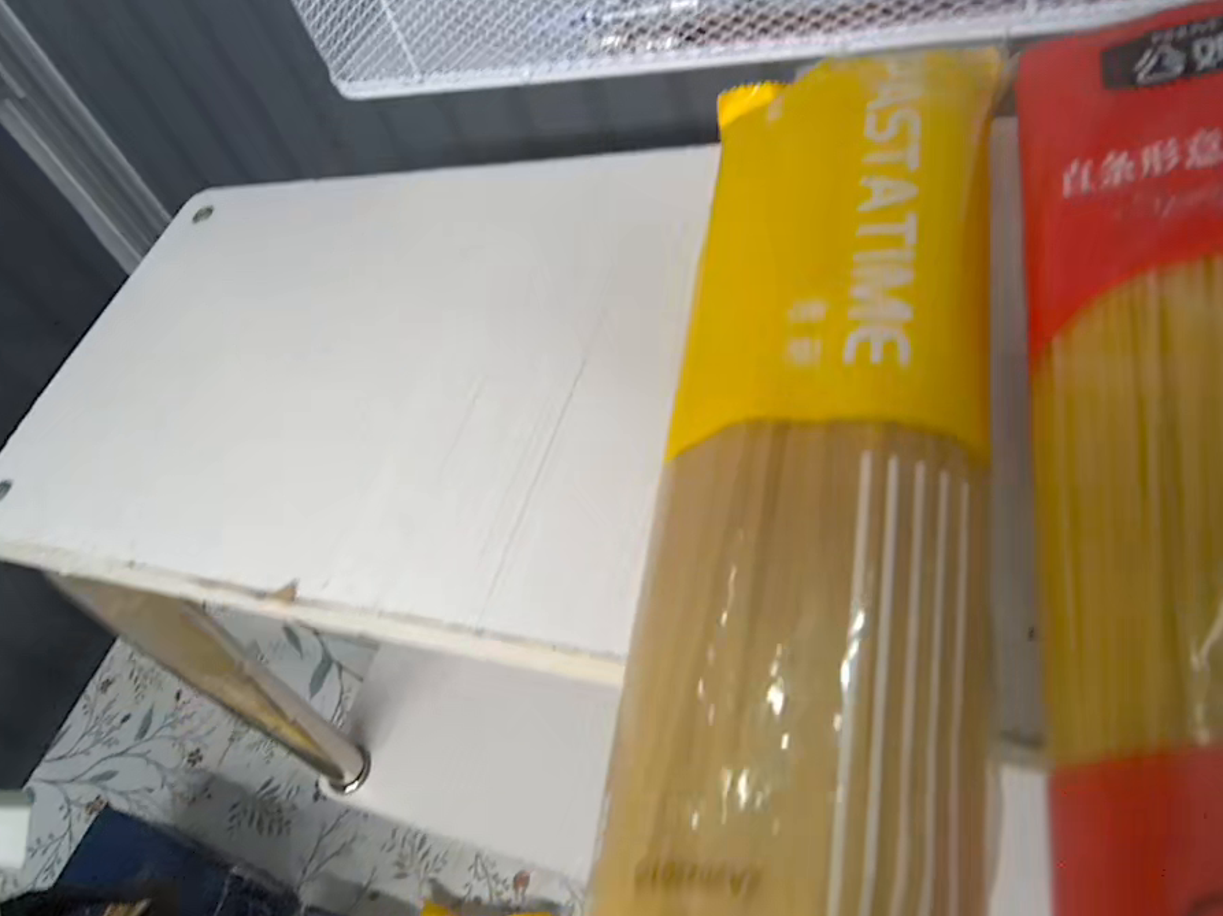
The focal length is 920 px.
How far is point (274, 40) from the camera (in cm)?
63.4
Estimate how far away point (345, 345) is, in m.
0.354
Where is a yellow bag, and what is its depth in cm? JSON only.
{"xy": [796, 829], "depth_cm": 16.3}
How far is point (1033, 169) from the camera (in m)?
0.251
